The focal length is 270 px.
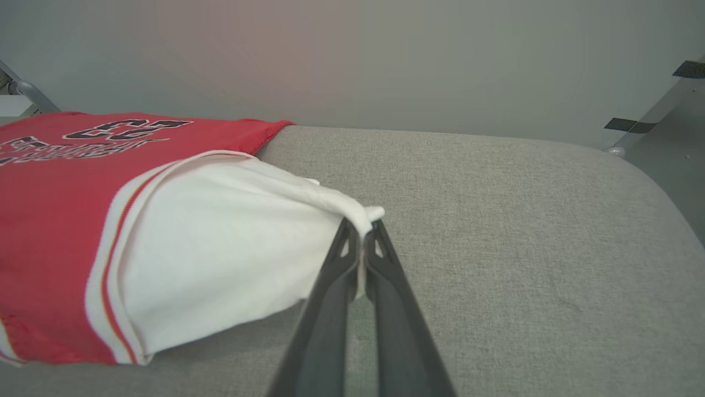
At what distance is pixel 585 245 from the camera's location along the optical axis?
0.640 ft

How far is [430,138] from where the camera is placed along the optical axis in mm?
275

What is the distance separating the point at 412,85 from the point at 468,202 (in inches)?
9.60

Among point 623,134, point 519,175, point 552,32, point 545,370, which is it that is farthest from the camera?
point 623,134

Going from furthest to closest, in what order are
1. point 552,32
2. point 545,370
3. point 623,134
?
point 623,134, point 552,32, point 545,370

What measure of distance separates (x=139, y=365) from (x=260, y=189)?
0.419 feet

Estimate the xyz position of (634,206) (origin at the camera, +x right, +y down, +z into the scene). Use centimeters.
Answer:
(24.4, 0.8, 22.1)

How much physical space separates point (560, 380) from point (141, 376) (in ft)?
0.772

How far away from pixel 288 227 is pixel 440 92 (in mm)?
356

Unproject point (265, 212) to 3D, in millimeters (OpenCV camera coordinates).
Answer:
(-39, 7, 124)

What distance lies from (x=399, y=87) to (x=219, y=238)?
1.167ft

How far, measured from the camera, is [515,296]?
0.172m

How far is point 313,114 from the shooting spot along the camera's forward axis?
0.470 metres

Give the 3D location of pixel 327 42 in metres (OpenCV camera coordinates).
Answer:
(-0.032, -0.210, 0.362)

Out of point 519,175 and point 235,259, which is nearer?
point 235,259

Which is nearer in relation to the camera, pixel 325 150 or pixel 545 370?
pixel 545 370

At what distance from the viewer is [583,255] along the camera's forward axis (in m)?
0.190

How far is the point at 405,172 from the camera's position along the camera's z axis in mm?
235

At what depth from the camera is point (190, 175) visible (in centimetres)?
13.3

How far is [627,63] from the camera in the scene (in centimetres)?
30.7

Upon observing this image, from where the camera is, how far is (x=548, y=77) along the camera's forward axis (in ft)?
1.123

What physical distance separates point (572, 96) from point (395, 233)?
35.3cm

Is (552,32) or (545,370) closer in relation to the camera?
(545,370)
